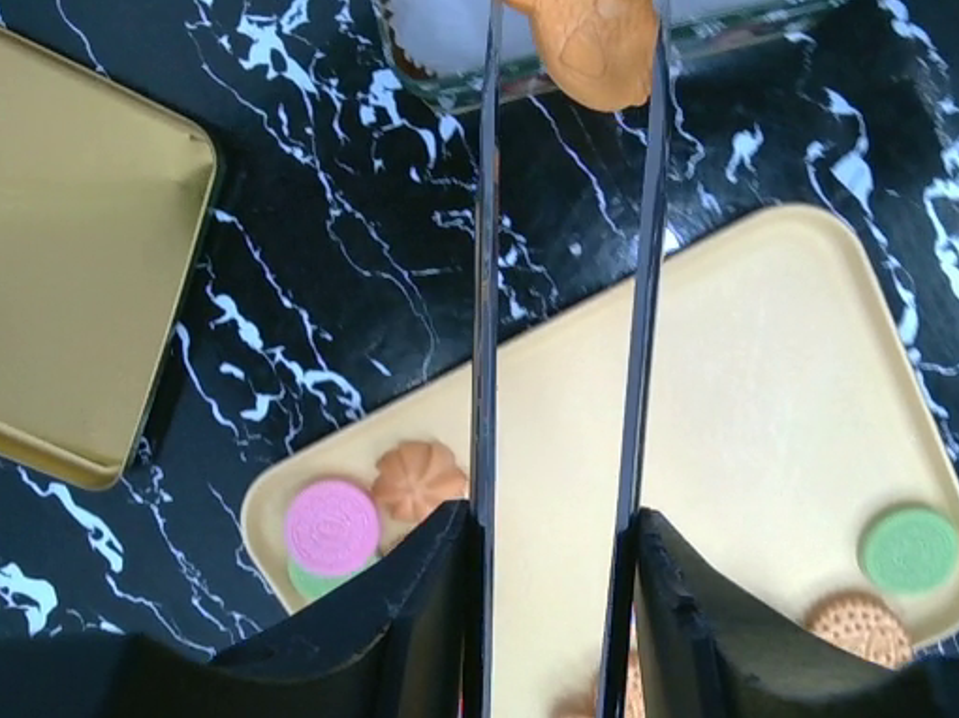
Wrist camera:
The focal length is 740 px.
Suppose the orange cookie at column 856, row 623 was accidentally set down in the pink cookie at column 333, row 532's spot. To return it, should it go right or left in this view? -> right
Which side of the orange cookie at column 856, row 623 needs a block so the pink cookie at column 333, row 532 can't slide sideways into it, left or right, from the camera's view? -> left
